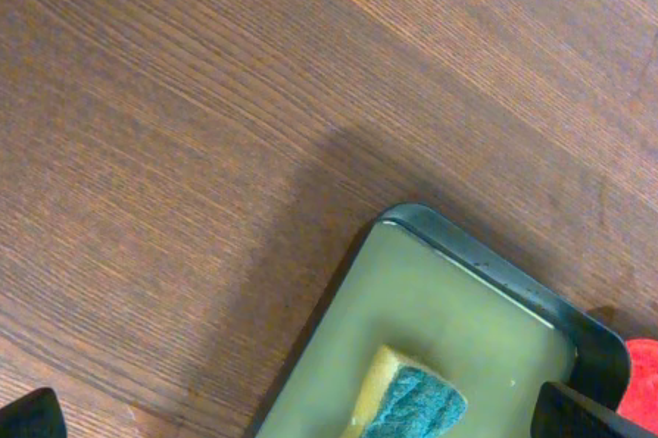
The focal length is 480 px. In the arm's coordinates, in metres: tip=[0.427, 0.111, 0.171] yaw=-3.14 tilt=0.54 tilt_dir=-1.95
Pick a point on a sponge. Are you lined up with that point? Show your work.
Sponge: pixel (396, 434)
Going straight down, the gripper lands at: (228, 315)
Offset right in the image ≈ 0.092 m
Offset up in the image ≈ -0.065 m
Image right, in the arm's axes = (cos(yaw), sin(yaw)) = (cos(-3.14), sin(-3.14)) = (-1.000, -0.002)
Image up, in the arm's axes = (-sin(yaw), cos(yaw)) = (0.002, -1.000)
Move = offset right · image right + offset up · image up = 0.092 · (-1.000, -0.002) + (-0.065) · (0.002, -1.000) = (-0.092, 0.065) m
New position = tip + move = (0.427, 0.111) + (-0.092, 0.065) = (0.335, 0.176) m
Length of the move = √((-0.092)² + 0.065²) = 0.113 m
Lined up (within 0.02 m)? 0.113 ≥ 0.02, so no
